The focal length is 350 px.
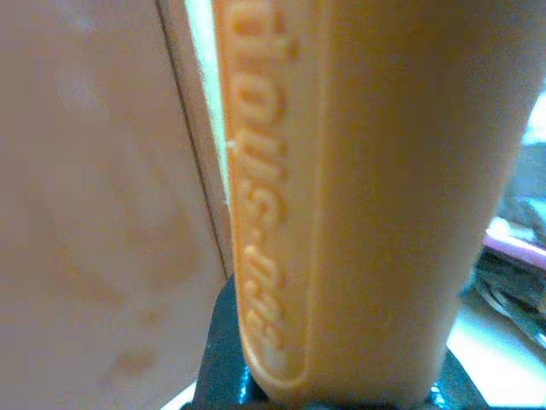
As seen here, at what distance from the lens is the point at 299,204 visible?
0.052 m

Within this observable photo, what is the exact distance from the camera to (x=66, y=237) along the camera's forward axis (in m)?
0.546

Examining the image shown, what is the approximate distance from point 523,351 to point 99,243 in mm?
984

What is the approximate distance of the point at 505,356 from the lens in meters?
0.836

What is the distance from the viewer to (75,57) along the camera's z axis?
46.3cm

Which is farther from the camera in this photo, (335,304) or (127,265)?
(127,265)

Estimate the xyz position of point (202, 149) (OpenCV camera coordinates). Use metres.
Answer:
(-0.133, -0.100, 0.626)

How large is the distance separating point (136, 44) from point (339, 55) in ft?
1.813

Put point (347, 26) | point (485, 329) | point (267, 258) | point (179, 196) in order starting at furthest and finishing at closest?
point (485, 329) → point (179, 196) → point (267, 258) → point (347, 26)

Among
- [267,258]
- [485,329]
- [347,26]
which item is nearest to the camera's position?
[347,26]

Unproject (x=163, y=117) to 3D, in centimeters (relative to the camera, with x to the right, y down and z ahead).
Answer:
(-18.5, -14.3, 56.8)

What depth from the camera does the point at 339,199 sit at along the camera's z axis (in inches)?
1.89

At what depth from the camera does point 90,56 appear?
47.2 centimetres

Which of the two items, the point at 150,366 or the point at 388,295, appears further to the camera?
the point at 150,366

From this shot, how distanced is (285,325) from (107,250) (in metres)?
0.613

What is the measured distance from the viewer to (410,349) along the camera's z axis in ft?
0.189

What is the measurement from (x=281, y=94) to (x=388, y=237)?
0.024 metres

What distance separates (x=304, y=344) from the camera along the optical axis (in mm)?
61

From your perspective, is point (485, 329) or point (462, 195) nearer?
point (462, 195)

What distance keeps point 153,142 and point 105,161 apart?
80 millimetres

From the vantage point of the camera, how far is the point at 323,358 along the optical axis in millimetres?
60

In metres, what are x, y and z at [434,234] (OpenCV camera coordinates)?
(0.022, 0.004, 0.048)

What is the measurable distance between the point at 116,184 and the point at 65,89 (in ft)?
0.518
